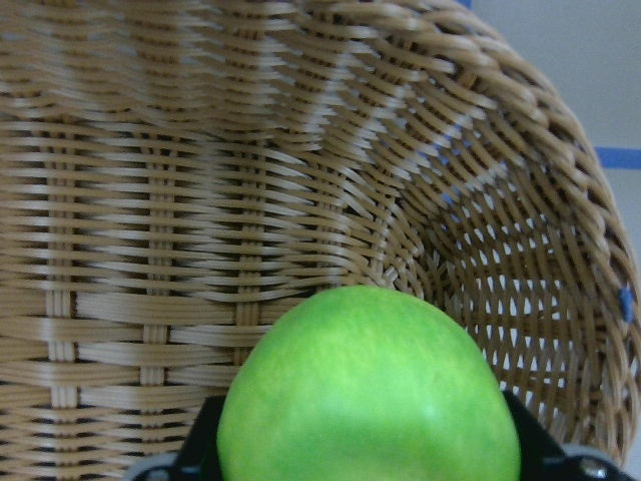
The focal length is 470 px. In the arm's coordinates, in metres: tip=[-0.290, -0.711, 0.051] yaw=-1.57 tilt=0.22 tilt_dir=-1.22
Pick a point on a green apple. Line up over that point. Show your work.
Green apple: pixel (366, 391)
Spot straight below the gripper: (333, 376)
Gap right in the image ≈ -0.010 m, after correcting for the viewing angle (in raw pixels, the point is right of the landing spot)
Gap up in the image ≈ 0.023 m, after correcting for the viewing angle (in raw pixels, the point is below the landing spot)
Image right, in the arm's axes = (cos(yaw), sin(yaw)) = (cos(-1.57), sin(-1.57)) = (0.001, -1.000)
Image up, in the arm's axes = (-sin(yaw), cos(yaw)) = (1.000, 0.001)
Move = gap right · image right + gap up · image up = -0.010 · (0.001, -1.000) + 0.023 · (1.000, 0.001) = (0.023, 0.010) m
New position = tip + move = (-0.290, -0.711) + (0.023, 0.010) = (-0.267, -0.701) m
Length of the move = √(0.023² + 0.010²) = 0.025 m
Lined up already (within 0.02 m)? 0.025 ≥ 0.02, so no
